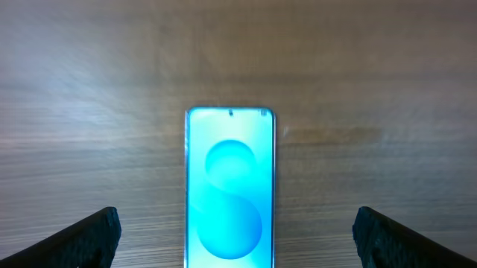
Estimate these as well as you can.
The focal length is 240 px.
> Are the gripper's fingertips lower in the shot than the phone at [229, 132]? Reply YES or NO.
YES
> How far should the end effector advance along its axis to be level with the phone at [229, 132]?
10.7 cm
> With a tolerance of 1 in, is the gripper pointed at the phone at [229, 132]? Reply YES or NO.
YES
